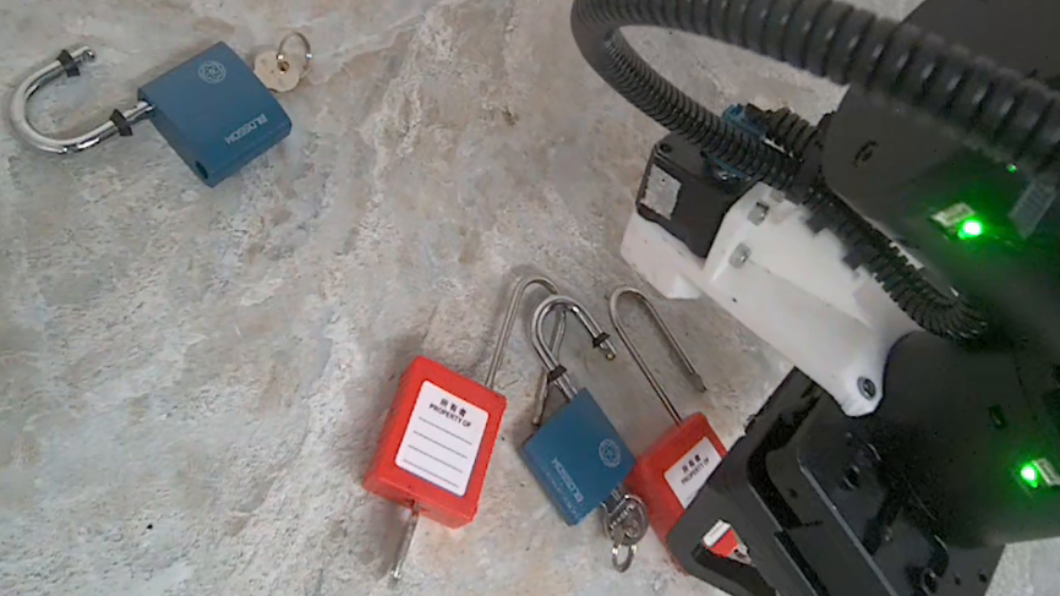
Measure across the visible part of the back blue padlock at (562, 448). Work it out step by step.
Physical span ≈ 3.7 cm
Endpoints: (531, 470), (608, 418)
Apparent span = √((608 - 531)² + (470 - 418)²) = 93 px
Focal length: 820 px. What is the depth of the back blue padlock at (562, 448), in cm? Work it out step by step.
Distance = focal length × physical span / apparent span = 820 × 3.7 / 93 = 32.6 cm
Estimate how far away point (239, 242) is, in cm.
31.7
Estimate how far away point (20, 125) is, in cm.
29.6
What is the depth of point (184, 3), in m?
0.348
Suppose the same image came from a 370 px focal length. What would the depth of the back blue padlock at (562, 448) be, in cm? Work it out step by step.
Distance = focal length × physical span / apparent span = 370 × 3.7 / 93 = 14.7 cm
